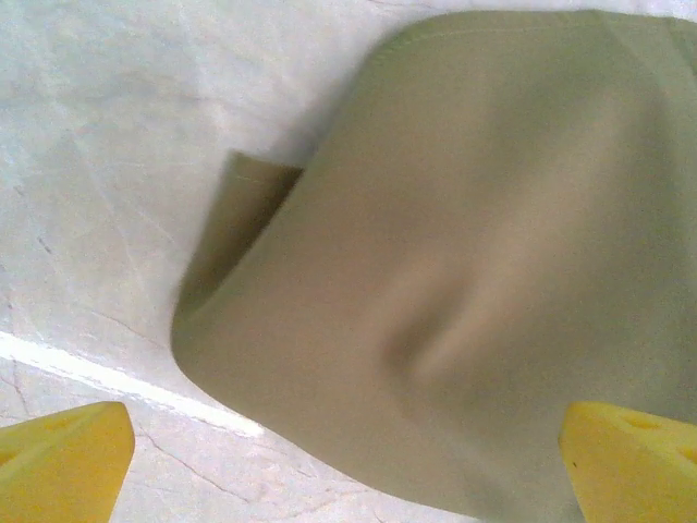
Estimate the distance between the camera and the cloth @ [473, 267].
1: 0.175 meters
2: 0.120 meters
1

Horizontal alignment with the cloth @ [473, 267] requires moving which way, left or right?
1: left
2: right
2

